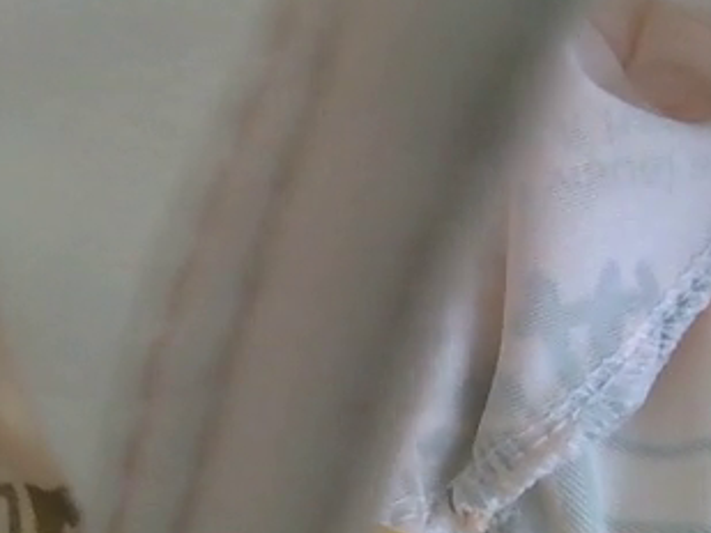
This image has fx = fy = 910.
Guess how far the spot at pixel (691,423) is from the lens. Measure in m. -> 0.111 m, roughly.
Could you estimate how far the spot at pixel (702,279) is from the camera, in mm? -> Maybe 113 mm.
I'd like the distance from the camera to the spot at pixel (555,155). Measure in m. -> Approximately 0.107 m.
